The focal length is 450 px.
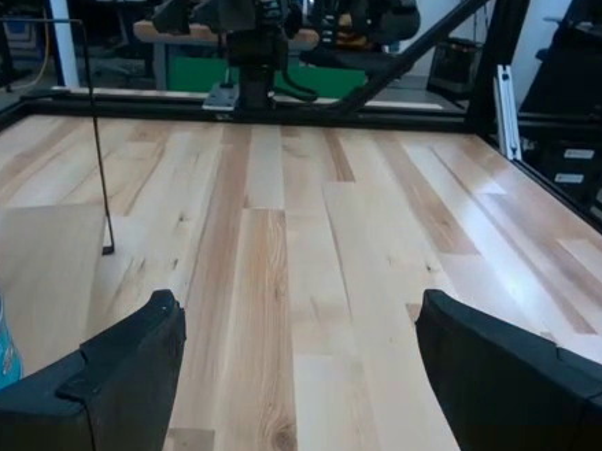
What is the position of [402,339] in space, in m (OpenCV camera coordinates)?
(0.058, 0.066, 0.260)

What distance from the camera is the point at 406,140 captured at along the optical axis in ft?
1.783

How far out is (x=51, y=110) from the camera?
589 mm

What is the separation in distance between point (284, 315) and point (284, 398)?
57mm

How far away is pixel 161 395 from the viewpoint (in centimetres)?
8.4

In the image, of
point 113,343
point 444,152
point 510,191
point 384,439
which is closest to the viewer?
point 113,343

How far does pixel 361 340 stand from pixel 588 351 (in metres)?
0.129

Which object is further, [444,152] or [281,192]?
[444,152]

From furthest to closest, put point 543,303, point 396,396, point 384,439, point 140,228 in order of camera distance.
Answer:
point 140,228
point 543,303
point 396,396
point 384,439

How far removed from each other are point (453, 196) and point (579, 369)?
1.191ft

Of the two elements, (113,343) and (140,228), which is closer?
(113,343)

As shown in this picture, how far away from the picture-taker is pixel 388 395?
227mm

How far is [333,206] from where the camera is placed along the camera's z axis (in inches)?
15.04

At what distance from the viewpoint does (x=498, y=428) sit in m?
0.078

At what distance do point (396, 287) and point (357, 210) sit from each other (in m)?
0.098

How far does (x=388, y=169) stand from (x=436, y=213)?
9.0 cm

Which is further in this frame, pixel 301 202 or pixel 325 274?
pixel 301 202

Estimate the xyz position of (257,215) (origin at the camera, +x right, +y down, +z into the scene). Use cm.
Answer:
(-3.6, -0.8, 35.9)

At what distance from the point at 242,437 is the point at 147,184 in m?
0.263

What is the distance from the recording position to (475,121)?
2.227 feet

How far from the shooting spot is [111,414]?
0.205 feet

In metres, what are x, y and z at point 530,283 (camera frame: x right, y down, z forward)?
(0.154, 0.039, 0.314)

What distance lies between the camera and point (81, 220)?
338 millimetres
